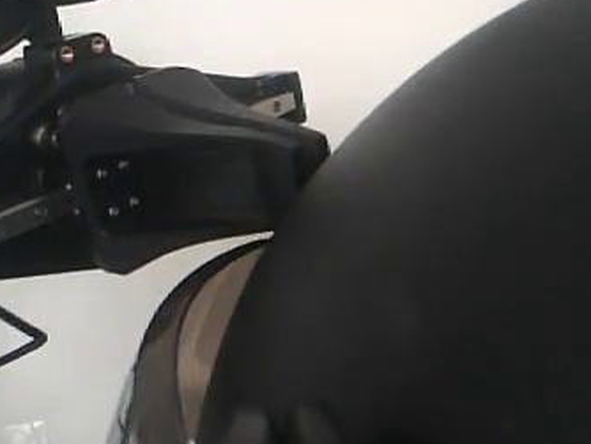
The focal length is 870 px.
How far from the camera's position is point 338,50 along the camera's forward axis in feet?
3.204

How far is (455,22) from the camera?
1.028m

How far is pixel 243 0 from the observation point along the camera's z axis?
2.999ft

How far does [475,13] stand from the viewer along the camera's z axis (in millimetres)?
1031

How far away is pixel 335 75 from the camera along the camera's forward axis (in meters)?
0.982

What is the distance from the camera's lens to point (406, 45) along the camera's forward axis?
3.305 ft

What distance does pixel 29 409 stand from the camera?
2.506ft
